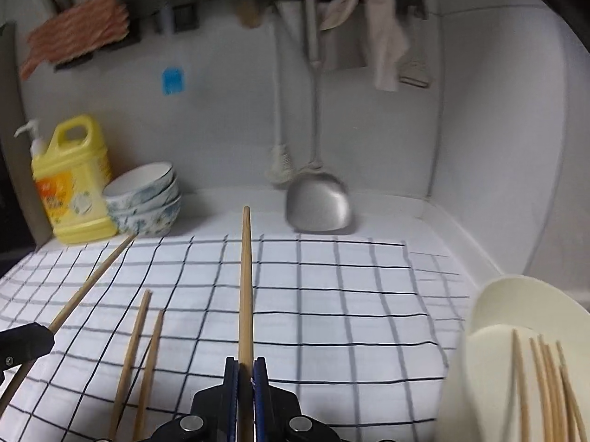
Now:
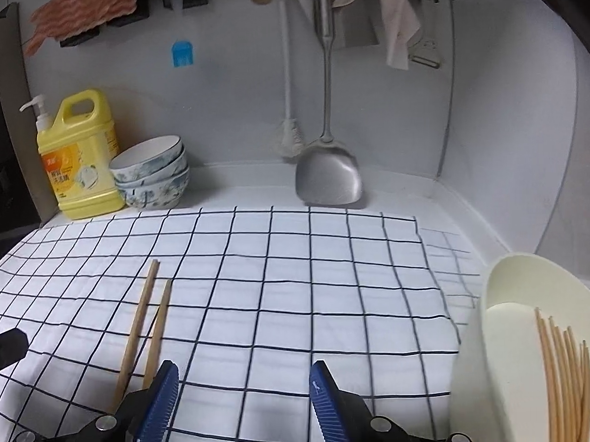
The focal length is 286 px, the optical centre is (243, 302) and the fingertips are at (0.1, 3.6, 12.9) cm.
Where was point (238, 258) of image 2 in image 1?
[228, 289]
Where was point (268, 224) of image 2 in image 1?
[258, 253]
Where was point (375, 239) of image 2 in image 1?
[364, 266]
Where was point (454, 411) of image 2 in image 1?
[439, 436]
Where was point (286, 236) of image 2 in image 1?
[276, 266]
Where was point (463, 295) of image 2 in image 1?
[451, 319]
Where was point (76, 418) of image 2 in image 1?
out of view
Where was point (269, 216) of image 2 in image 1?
[259, 245]
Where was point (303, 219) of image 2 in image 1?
[292, 247]
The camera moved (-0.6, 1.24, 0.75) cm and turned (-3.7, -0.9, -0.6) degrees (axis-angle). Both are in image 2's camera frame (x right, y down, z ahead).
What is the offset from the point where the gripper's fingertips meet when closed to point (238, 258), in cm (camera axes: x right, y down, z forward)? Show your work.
In image 1: (228, 289)
Lens distortion: small
Without the rotation = (228, 289) rotated by (3.7, 0.9, 0.6) degrees = (233, 270)
Disparity in y = 270 − 258 = 12 px
Pixels from centre = 270 − 302 = -32 px
Depth = (focal length × move down − pixels from centre × move ahead) ÷ disparity = (286 × 1.24 − (-32) × 0.75) ÷ 12 = (354.64 − (-24)) ÷ 12 = 378.64 ÷ 12 = 31.6 cm
Right of the camera = (x − centre x) × depth ÷ focal length = (238 − 243) × 31.6 ÷ 286 = -0.6 cm
Down from the camera = (y − centre y) × depth ÷ focal length = (258 − 302) × 31.6 ÷ 286 = -4.9 cm
From the fingertips = (right, down, depth) − fingertips = (-0.6, -4.9, 31.6) − (0.1, 3.6, 12.9) = (-0.7, -8.5, 18.7) cm
Is that point where the fingertips would close? no
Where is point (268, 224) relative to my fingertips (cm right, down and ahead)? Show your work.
In image 1: (258, 253)
Lens distortion: too large to triangulate
Depth by eye ≈ 33.7 cm
Right of the camera ≈ 3.0 cm
Down from the camera ≈ -9.6 cm
From the fingertips = (right, down, depth) − fingertips = (3.0, -9.6, 33.7) − (0.1, 3.6, 12.9) = (2.9, -13.2, 20.8) cm
Is that point where the fingertips would close? no
